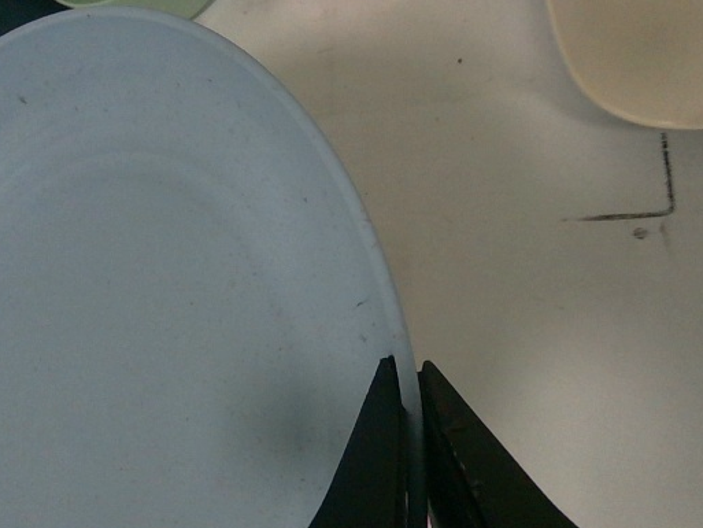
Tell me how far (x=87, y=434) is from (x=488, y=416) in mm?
144

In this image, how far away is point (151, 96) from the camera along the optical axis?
0.146 meters

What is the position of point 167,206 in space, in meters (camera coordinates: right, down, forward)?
(-0.050, -0.016, 0.147)

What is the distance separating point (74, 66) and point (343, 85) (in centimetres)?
15.0

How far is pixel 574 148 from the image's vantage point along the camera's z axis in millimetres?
229

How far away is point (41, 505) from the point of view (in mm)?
150

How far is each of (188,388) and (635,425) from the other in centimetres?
15.8

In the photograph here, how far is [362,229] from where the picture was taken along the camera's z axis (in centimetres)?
10.2

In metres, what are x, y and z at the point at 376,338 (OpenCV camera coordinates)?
(0.005, 0.015, 0.109)

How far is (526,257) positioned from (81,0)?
0.968ft

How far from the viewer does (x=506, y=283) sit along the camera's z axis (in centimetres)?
22.5

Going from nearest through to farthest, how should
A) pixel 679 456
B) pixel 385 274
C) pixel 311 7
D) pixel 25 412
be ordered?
pixel 385 274
pixel 25 412
pixel 679 456
pixel 311 7

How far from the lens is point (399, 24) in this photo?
0.277 meters

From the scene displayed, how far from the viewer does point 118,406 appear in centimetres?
14.3

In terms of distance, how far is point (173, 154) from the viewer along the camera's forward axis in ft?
0.483

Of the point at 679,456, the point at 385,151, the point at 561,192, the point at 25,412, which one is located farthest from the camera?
the point at 385,151

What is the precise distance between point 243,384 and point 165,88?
0.080 metres

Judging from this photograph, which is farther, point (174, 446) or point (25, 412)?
point (25, 412)

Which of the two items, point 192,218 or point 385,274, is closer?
point 385,274

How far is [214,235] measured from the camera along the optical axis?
0.139 metres

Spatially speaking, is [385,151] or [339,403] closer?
[339,403]

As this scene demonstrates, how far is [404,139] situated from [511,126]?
0.049 m

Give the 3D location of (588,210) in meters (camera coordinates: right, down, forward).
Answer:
(0.096, -0.022, 0.221)
